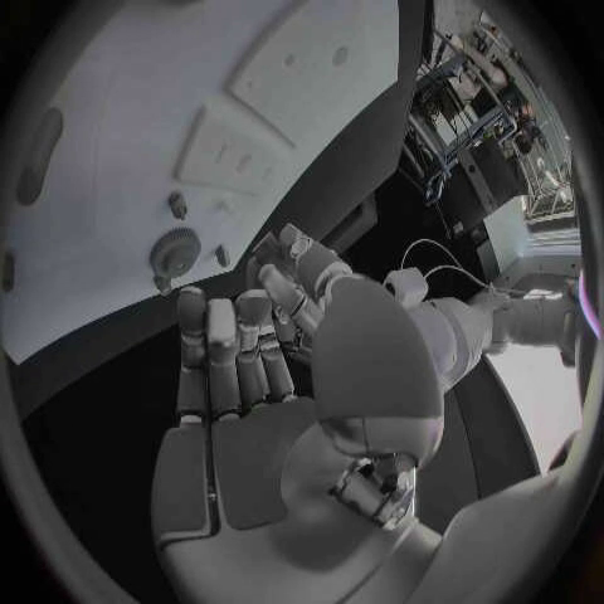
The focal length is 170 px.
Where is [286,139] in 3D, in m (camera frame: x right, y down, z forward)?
(-0.012, -0.134, 0.144)

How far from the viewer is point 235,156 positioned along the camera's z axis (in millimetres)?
123

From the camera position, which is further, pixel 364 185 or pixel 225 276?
pixel 364 185

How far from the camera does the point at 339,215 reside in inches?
21.95

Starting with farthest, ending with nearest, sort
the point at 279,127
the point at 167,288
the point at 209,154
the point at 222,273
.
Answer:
1. the point at 222,273
2. the point at 167,288
3. the point at 279,127
4. the point at 209,154

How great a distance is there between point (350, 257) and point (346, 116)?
2.699 metres

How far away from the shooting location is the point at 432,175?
2.503 ft

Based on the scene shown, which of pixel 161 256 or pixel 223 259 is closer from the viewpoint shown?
pixel 161 256

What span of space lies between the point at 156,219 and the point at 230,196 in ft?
0.272

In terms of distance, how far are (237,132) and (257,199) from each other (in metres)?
0.102

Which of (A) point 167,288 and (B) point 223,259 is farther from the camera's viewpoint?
(B) point 223,259

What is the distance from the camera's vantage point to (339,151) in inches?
9.19

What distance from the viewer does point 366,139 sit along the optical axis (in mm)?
238

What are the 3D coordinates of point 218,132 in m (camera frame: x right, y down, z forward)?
(-0.058, -0.100, 0.094)

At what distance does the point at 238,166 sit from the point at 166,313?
0.924 feet

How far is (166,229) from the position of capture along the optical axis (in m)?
0.135

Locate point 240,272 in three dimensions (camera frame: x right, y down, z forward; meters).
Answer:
(-0.138, -0.058, 0.399)

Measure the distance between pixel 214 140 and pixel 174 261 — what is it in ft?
0.360

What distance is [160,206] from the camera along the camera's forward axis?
0.365ft

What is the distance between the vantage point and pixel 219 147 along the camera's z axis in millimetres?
105

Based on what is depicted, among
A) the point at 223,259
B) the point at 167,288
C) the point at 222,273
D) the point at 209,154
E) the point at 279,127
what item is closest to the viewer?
the point at 209,154

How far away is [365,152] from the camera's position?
0.921ft

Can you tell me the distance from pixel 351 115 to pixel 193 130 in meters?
0.188
